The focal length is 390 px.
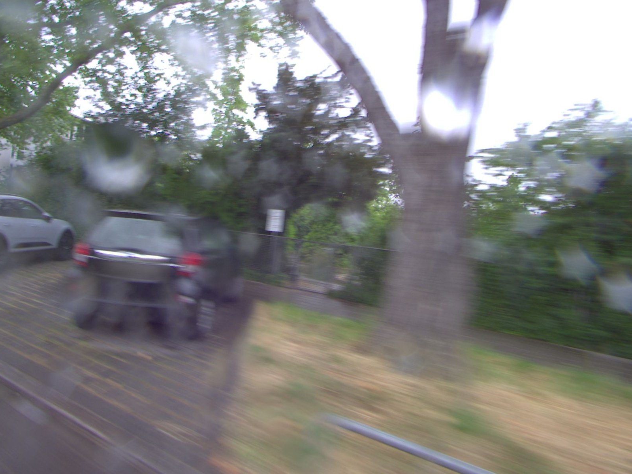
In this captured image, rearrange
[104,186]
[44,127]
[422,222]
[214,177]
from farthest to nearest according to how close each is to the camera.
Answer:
[44,127] → [104,186] → [214,177] → [422,222]

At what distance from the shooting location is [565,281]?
23.6 ft

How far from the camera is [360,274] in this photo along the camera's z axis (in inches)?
365

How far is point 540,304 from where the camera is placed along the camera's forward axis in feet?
24.4

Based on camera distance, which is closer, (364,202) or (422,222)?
(422,222)

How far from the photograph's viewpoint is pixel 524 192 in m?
11.4

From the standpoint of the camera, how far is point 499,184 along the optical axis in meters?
10.4

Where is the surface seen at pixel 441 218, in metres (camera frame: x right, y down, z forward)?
(1.30, -0.18, 4.12)

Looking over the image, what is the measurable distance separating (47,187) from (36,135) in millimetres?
3426

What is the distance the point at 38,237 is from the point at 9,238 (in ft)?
3.75

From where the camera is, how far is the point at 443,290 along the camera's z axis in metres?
4.04

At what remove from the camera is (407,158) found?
4.26m

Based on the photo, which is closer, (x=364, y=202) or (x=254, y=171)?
(x=364, y=202)

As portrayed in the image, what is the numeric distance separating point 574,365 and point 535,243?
255 centimetres

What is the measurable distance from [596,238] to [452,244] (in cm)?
495

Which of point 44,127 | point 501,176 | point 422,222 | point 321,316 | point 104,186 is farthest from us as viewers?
point 44,127

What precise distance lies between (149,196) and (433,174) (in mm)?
11513

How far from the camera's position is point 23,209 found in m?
8.68

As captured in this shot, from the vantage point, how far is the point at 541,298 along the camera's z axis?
7.34 meters

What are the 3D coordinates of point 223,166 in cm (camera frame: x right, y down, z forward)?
(-292, -214, 1217)

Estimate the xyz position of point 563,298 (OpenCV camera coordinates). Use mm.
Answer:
(4495, 1093, 7355)

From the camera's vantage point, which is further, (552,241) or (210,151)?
(210,151)

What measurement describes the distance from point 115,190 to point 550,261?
44.0ft
